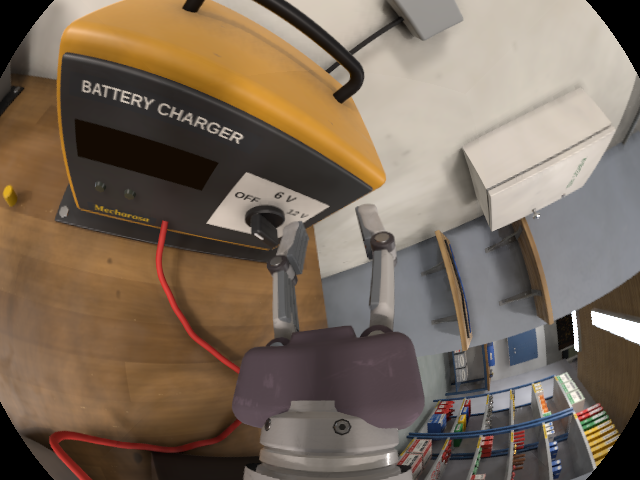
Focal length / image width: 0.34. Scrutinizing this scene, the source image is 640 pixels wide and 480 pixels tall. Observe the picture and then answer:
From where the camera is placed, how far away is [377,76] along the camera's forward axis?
0.863 ft

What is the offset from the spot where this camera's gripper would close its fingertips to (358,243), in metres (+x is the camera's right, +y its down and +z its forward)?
(0.166, 0.018, 0.827)

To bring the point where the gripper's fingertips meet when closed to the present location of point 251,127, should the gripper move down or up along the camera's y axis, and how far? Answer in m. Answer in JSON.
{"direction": "up", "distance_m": 0.062}

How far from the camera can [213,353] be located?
0.186 meters

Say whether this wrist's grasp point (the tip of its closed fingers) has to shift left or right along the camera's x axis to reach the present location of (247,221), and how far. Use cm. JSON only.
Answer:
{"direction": "left", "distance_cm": 7.3}

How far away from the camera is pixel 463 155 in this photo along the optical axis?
45.1 centimetres

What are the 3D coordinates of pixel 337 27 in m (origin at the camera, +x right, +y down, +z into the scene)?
(0.023, -0.279, 0.185)

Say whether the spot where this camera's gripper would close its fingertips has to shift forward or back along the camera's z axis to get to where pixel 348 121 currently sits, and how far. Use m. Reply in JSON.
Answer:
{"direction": "forward", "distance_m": 0.041}

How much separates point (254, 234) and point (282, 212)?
0.035 meters

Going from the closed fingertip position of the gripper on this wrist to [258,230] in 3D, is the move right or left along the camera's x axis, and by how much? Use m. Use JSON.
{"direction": "left", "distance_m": 0.057}

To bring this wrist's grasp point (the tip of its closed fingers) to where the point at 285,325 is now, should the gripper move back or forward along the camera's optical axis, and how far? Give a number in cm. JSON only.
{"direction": "back", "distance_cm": 4.9}

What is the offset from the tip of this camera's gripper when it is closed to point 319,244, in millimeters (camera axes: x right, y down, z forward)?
(-9, 21, 772)

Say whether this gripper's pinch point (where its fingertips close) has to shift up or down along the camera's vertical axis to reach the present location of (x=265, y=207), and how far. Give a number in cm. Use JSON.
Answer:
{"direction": "up", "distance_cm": 2.6}

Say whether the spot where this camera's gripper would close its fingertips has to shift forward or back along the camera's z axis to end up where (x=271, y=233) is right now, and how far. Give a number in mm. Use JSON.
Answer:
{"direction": "forward", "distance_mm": 62}

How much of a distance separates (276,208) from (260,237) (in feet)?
0.096

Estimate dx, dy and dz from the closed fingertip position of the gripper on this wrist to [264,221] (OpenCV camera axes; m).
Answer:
(-0.055, -0.014, 0.053)

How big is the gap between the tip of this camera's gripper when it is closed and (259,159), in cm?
6.9

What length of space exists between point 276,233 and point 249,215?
34 mm

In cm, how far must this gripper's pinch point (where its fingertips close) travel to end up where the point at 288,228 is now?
2.8

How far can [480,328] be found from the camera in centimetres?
75.5
